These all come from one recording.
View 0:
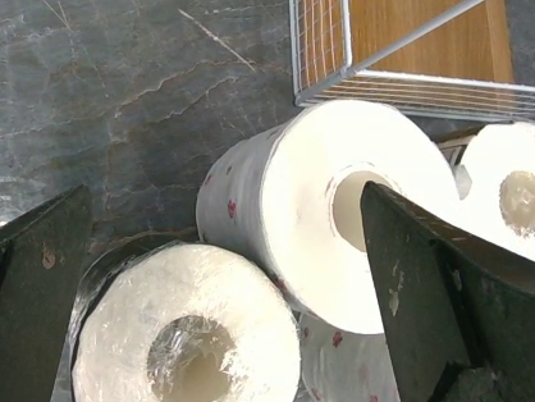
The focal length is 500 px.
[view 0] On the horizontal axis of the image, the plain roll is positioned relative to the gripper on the left.
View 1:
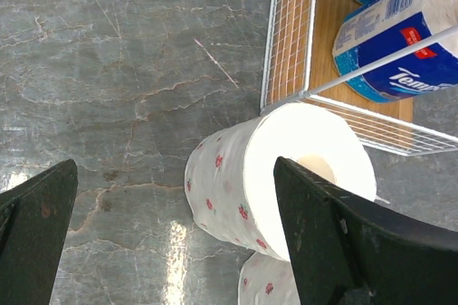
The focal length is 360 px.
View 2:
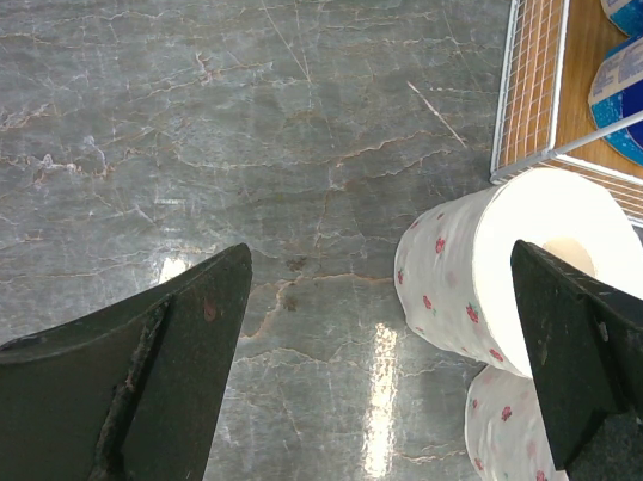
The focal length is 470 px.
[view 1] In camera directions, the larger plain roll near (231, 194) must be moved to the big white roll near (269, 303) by 4 centimeters right, 10 centimeters down and 4 centimeters forward.
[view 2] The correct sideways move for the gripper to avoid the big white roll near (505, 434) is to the left.
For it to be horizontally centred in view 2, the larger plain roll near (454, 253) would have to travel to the left.
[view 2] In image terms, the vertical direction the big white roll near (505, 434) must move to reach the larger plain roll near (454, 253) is up.
